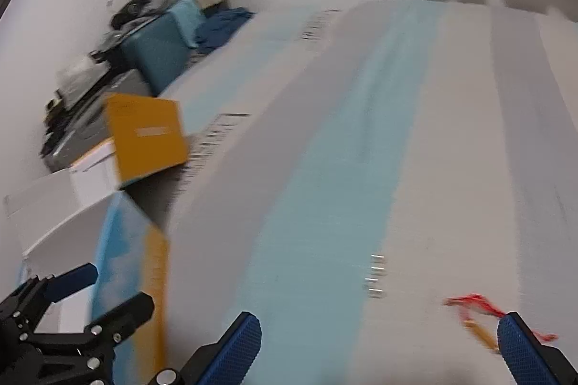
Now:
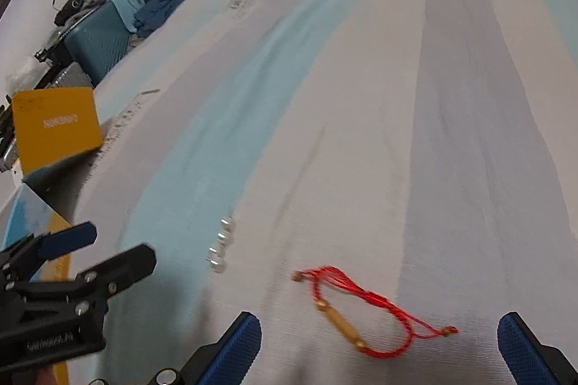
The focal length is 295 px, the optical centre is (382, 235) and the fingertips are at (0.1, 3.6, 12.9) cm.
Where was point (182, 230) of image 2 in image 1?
[329, 260]
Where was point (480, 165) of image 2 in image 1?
[559, 215]
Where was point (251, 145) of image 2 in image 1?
[381, 188]
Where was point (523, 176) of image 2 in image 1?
out of view
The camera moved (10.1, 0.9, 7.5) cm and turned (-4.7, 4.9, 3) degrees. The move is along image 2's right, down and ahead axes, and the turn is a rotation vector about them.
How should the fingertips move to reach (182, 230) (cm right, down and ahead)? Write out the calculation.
Match in image 1: (329, 260)
Lens distortion: too large to triangulate
Depth by eye ≈ 22.3 cm
Right of the camera ≈ -18.2 cm
Down from the camera ≈ -0.4 cm
From the fingertips = (right, down, depth) - fingertips = (-18.2, -0.4, 22.3) - (0.1, 3.6, 12.9) = (-18.3, -4.0, 9.4) cm
Between the fingers? no
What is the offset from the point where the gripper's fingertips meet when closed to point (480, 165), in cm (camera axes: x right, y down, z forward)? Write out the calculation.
Match in image 1: (559, 215)
Lens distortion: too large to triangulate
Depth by eye ≈ 24.5 cm
Right of the camera ≈ 8.7 cm
Down from the camera ≈ -6.2 cm
From the fingertips = (right, down, depth) - fingertips = (8.7, -6.2, 24.5) - (0.1, 3.6, 12.9) = (8.6, -9.8, 11.6) cm
Between the fingers? no
